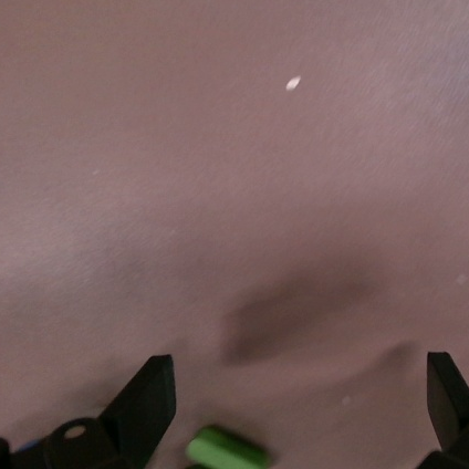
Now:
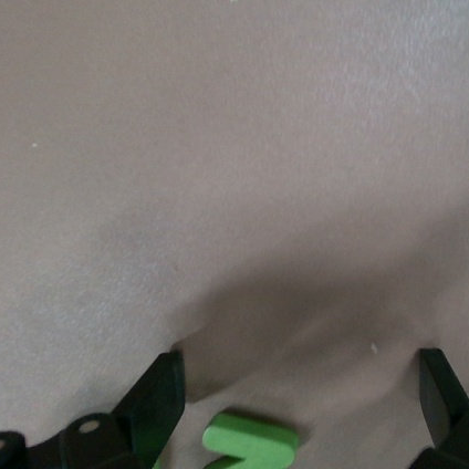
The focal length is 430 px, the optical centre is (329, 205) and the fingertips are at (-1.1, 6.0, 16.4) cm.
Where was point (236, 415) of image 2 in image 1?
[219, 431]
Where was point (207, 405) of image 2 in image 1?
[192, 418]
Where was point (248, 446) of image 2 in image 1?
[225, 462]
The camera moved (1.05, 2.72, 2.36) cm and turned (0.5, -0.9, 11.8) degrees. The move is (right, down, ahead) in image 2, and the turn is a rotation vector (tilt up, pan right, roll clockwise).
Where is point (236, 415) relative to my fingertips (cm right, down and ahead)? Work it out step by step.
In image 1: (219, 431)
Lens distortion: small
Corrected for the turn = (219, 431) rotated by (-0.5, 0.9, -11.8) degrees = (275, 452)
Parallax in x = 275 - 236 = 39 px
Pixels from centre = 275 - 329 = -54 px
Depth = (focal length · move right - pixels from centre · move ahead) / parallax = (430 · 1.05 - (-54) · 2.36) / 39 = (451.5 - (-127.44)) / 39 = 578.94 / 39 = 14.8 cm
Right of the camera = (x - centre x) · depth / focal length = (236 - 329) · 14.8 / 430 = -3.2 cm
Down from the camera = (y - centre y) · depth / focal length = (415 - 205) · 14.8 / 430 = 7.2 cm
Offset = (right, down, depth) - fingertips = (-3.2, 7.2, 14.8) - (-1.1, 6.0, 16.4) = (-2.1, 1.2, -1.6) cm
Between the fingers? maybe
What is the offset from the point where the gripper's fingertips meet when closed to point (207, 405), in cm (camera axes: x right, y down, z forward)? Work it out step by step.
In image 1: (192, 418)
Lens distortion: small
Corrected for the turn = (192, 418) rotated by (-0.5, 0.9, -11.8) degrees = (245, 445)
Parallax in y = 445 - 405 = 40 px
Pixels from centre = 445 - 205 = 240 px
Depth = (focal length · move down - pixels from centre · move ahead) / parallax = (430 · 2.72 - 240 · 2.36) / 40 = (1169.6 - 566.4) / 40 = 603.2 / 40 = 15.1 cm
Right of the camera = (x - centre x) · depth / focal length = (207 - 329) · 15.1 / 430 = -4.3 cm
Down from the camera = (y - centre y) · depth / focal length = (405 - 205) · 15.1 / 430 = 7.0 cm
Offset = (right, down, depth) - fingertips = (-4.3, 7.0, 15.1) - (-1.1, 6.0, 16.4) = (-3.2, 1.0, -1.3) cm
Between the fingers? maybe
